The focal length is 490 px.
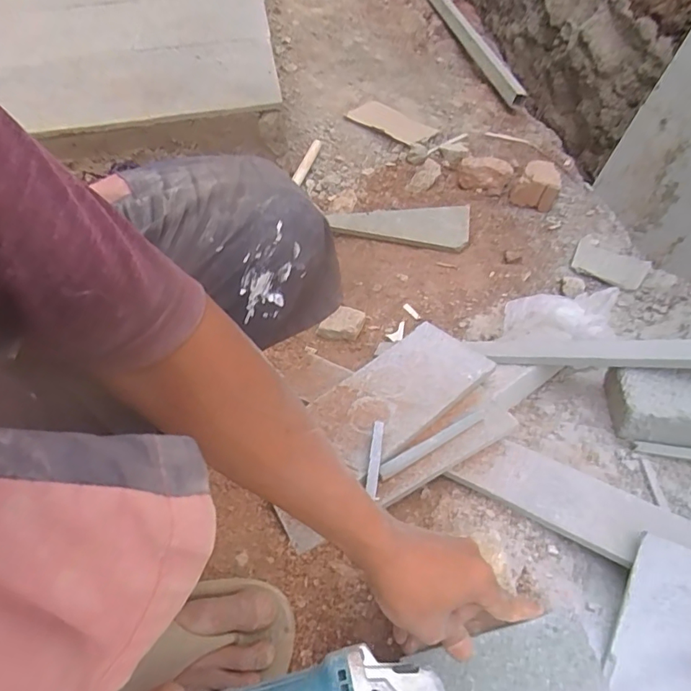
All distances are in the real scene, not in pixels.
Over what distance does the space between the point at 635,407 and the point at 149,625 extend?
60.1 cm

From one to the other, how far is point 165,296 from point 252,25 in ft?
4.00

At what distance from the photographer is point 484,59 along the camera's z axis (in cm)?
137.0

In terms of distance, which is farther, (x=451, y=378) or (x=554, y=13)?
(x=554, y=13)

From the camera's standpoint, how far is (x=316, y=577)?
19.57 inches

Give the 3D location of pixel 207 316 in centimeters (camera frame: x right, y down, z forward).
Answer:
(-8.1, -1.7, 28.9)

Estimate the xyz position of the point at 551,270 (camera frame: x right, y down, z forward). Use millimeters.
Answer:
(369, -135, 880)

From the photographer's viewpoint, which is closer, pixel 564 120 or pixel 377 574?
pixel 377 574

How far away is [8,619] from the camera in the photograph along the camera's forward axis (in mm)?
98

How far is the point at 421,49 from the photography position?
1519 mm

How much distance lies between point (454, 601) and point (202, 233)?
327 mm

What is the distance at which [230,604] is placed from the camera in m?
0.43

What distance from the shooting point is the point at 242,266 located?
34.7 cm

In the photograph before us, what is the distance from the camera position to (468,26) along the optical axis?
153.9cm

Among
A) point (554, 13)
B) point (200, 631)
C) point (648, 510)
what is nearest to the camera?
point (200, 631)

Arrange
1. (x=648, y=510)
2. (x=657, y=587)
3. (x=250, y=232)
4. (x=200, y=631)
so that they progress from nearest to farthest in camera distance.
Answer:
(x=250, y=232) < (x=200, y=631) < (x=657, y=587) < (x=648, y=510)

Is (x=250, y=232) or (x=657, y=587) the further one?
(x=657, y=587)

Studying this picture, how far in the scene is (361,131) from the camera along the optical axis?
3.828 ft

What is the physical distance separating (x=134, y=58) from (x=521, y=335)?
1.05 metres

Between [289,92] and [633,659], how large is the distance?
1.40 metres

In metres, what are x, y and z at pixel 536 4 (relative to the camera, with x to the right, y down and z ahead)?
(0.888, -1.584, 2.272)

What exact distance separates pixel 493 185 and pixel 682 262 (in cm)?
90.1

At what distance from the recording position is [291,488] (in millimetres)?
326
